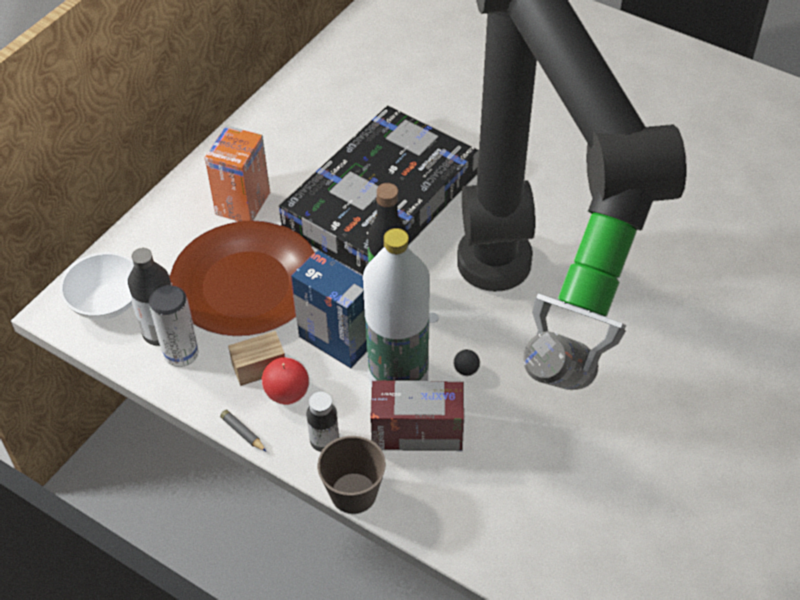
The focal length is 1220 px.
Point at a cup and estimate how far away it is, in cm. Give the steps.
Position in the image: (352, 472)
Opposite edges: (337, 438), (371, 506)
Span in the image = sqrt((371 - 337)^2 + (506 - 438)^2) = 76 px
Physical span ≈ 10.2 cm
Distance from the camera = focal length * physical span / span in the image = 1220 * 10.2 / 76 = 163.7 cm
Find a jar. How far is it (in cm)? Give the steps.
Position in the image: (558, 361)
Opposite edges: (553, 385), (568, 338)
Span in the image = sqrt((568 - 553)^2 + (385 - 338)^2) = 49 px
Physical span ≈ 5.8 cm
Distance from the camera = focal length * physical span / span in the image = 1220 * 5.8 / 49 = 144.4 cm
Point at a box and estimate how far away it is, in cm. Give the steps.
Position in the image: (417, 415)
Opposite edges: (370, 415), (463, 415)
Span in the image = 463 - 370 = 93 px
Physical span ≈ 12.6 cm
Distance from the camera = focal length * physical span / span in the image = 1220 * 12.6 / 93 = 165.3 cm
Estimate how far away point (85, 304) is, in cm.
188.7
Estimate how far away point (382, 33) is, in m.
2.296
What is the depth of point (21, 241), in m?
2.088
